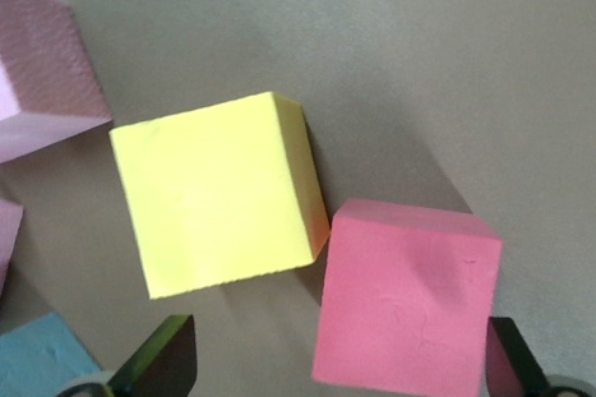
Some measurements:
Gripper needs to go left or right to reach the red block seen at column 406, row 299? right
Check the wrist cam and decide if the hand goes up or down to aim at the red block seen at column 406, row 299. up
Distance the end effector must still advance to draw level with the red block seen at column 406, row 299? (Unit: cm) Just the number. 0.9
